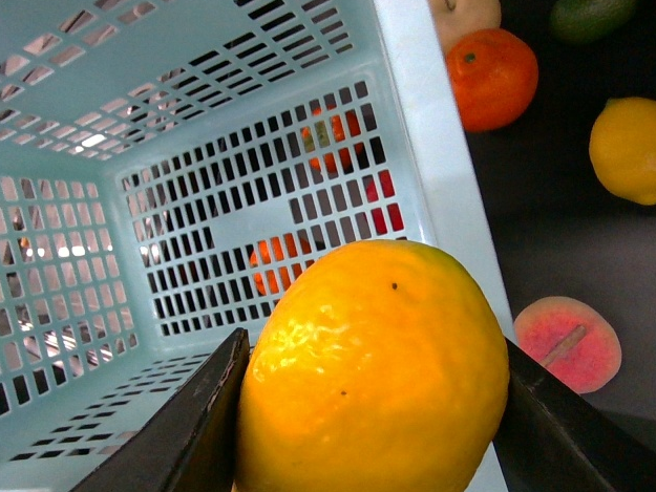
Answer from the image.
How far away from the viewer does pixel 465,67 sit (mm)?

about 395 millimetres

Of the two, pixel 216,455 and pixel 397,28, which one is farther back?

pixel 397,28

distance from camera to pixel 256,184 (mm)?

about 381 millimetres

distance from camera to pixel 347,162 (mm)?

about 348 millimetres

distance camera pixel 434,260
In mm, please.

about 81 millimetres

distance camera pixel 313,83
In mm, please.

about 341 millimetres

